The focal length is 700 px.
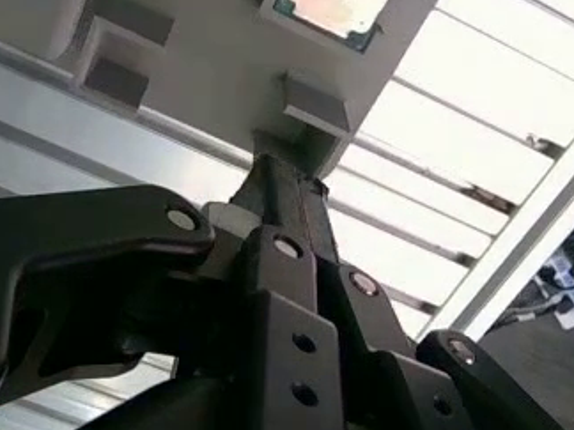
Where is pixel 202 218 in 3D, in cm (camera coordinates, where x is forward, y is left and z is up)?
(11.5, 1.4, -0.1)

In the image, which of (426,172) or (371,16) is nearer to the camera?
(371,16)

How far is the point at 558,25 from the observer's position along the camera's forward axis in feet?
1.158

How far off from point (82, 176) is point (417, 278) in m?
0.205

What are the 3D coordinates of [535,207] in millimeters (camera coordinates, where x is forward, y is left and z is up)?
(403, -139, 4)

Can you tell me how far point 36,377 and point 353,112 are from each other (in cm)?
28.7

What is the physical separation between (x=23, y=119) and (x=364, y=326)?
12.07 inches

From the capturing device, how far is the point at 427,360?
12.0cm

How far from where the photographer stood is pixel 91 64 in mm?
312

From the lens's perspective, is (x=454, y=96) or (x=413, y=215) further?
(x=413, y=215)

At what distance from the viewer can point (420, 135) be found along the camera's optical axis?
0.380 m

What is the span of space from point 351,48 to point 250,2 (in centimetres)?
5.3

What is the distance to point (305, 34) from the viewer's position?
331 mm

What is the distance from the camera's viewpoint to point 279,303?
0.099 meters

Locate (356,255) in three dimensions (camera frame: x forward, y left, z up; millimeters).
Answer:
(418, -41, -24)

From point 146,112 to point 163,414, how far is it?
1.002ft

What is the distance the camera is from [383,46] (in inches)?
13.69

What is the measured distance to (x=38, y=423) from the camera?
47.6 centimetres

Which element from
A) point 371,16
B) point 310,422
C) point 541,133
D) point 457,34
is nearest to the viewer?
point 310,422

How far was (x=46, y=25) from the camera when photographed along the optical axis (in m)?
0.199

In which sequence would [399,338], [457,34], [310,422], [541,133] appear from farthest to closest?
1. [541,133]
2. [457,34]
3. [399,338]
4. [310,422]

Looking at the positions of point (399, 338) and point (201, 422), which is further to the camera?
point (399, 338)
